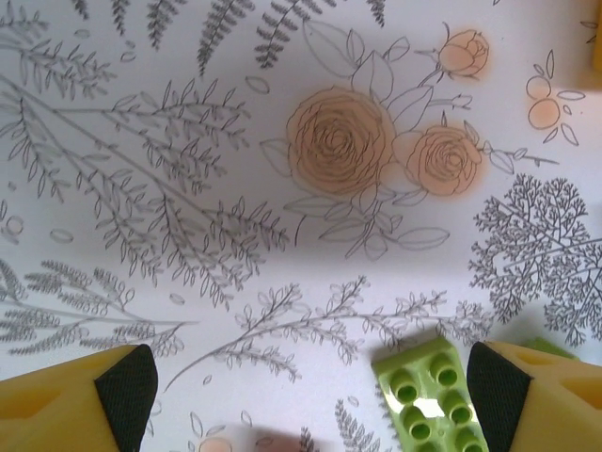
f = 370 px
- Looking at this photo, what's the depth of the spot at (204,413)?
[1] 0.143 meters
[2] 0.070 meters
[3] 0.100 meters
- 1
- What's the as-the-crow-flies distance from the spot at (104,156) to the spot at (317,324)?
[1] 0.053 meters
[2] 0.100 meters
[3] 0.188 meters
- 2
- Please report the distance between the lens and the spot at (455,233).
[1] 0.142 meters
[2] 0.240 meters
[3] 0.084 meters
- 1
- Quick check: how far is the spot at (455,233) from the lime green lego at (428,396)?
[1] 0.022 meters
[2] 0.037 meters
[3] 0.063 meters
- 3
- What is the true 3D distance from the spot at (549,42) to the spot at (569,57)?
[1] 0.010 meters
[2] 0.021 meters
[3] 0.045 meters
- 1
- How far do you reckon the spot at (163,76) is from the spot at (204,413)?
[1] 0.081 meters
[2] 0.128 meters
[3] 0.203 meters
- 2
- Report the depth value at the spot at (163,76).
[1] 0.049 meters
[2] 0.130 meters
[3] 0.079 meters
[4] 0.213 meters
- 2
